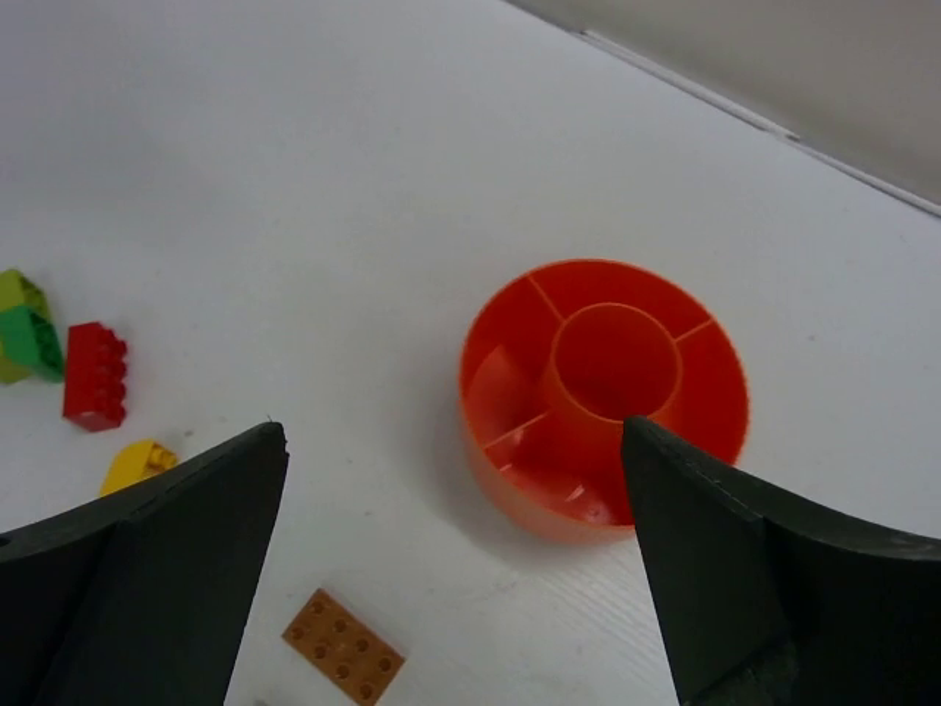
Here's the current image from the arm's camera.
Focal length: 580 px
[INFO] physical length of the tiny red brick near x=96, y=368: 3 in
